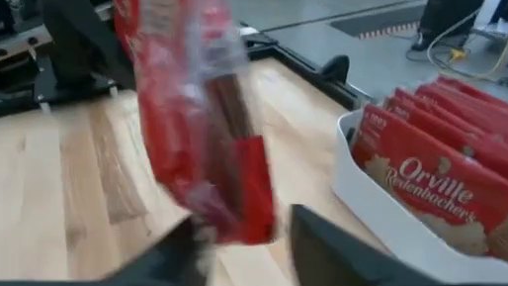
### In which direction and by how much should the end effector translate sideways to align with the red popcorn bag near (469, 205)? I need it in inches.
right: 6.6 in

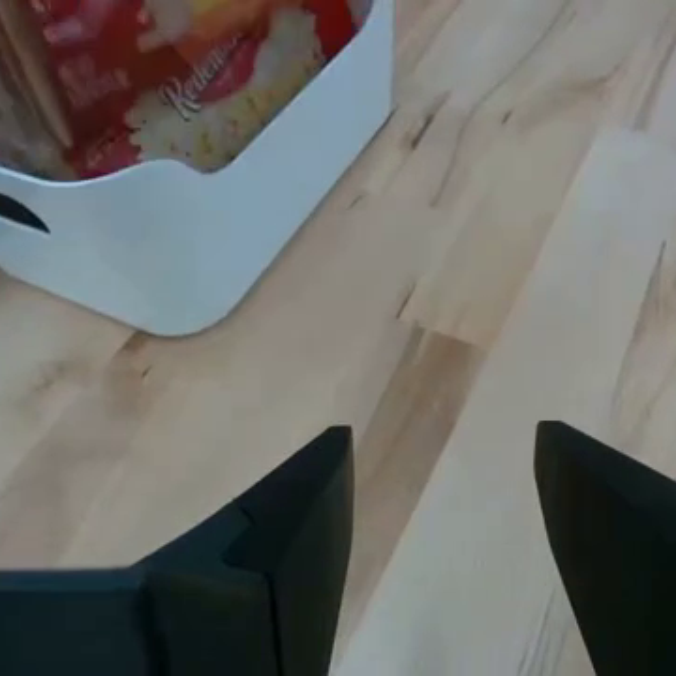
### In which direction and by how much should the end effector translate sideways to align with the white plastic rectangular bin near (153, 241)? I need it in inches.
left: 3.4 in

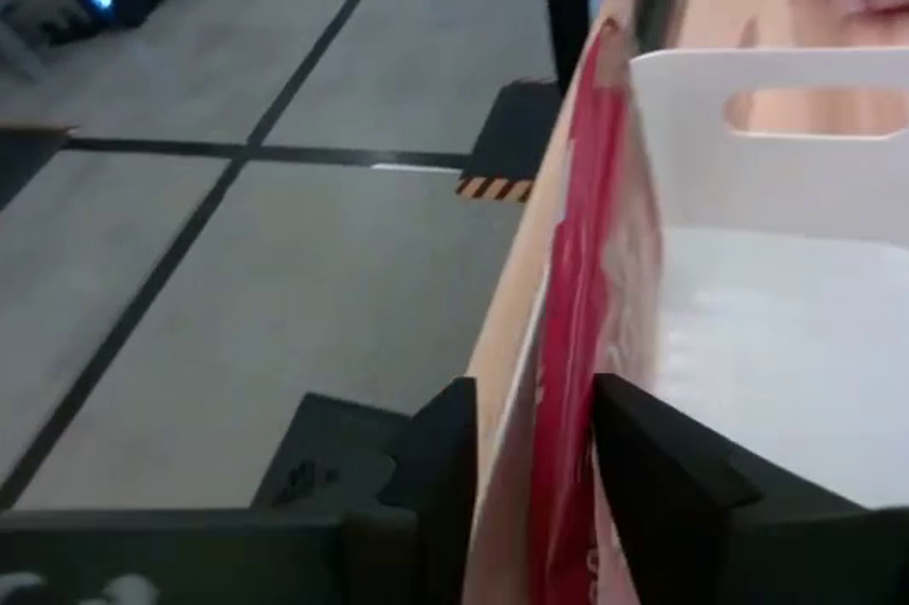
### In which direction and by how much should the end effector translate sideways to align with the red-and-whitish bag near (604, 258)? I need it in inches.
right: 0.6 in

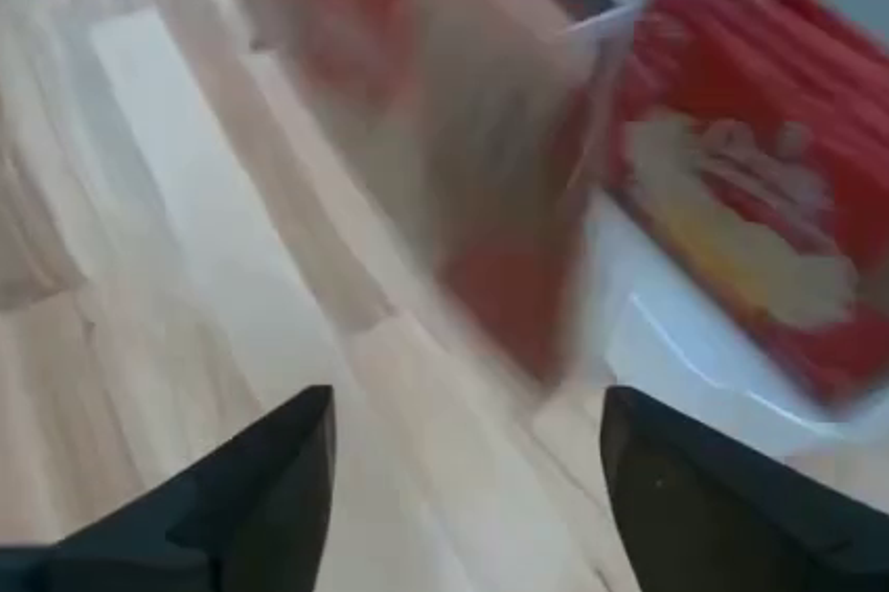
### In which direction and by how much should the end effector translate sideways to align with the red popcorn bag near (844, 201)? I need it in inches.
right: 5.7 in

